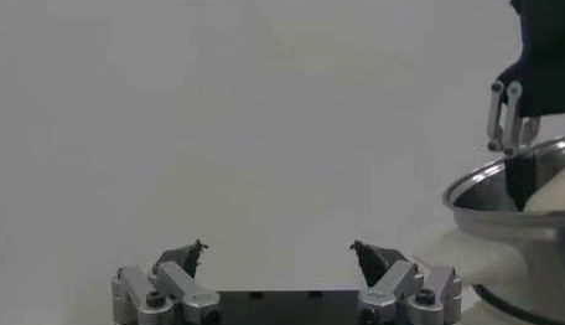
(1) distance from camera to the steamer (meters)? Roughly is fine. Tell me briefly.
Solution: Approximately 0.23 m.
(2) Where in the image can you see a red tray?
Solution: I don't see a red tray.
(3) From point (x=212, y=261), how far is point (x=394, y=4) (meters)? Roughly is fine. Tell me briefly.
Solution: 0.50 m
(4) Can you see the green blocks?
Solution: No.
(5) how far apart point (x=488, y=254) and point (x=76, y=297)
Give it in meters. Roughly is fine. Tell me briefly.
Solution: Looks like 0.63 m.
